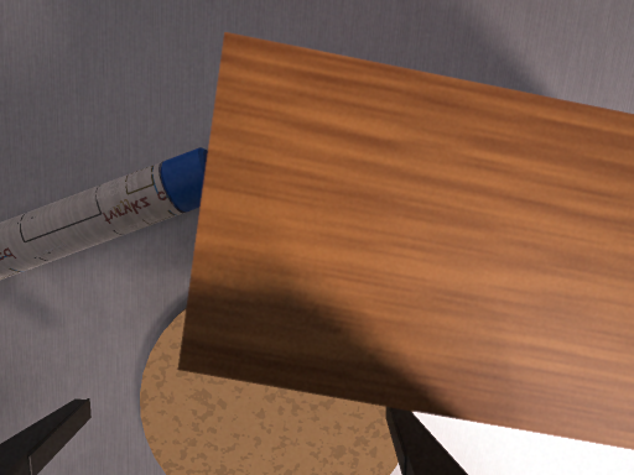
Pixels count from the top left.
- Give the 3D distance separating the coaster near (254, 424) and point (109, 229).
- 7.9cm
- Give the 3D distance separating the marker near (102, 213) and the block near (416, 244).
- 9.2cm
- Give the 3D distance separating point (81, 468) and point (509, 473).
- 15.3cm
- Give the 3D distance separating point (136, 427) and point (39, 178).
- 9.0cm
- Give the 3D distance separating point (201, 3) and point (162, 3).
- 1.1cm
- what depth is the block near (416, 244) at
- 6.4cm
